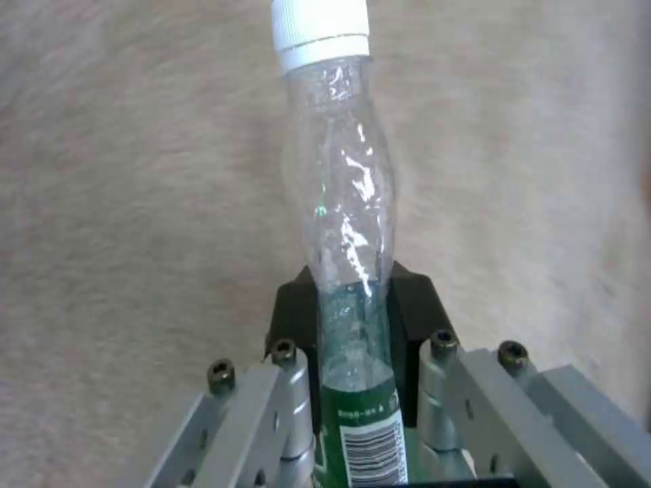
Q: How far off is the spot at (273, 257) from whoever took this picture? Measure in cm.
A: 18.8 centimeters
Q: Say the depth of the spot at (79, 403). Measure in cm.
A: 14.4 centimeters
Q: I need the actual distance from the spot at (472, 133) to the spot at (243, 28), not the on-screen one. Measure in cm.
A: 20.0 centimeters
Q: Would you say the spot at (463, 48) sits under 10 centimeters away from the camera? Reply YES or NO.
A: NO
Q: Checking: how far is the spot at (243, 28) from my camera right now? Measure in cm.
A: 16.9 centimeters
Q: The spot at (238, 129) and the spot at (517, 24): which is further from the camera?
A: the spot at (517, 24)
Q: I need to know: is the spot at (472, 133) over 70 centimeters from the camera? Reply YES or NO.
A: NO
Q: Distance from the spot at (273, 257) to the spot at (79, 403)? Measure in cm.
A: 10.1 centimeters
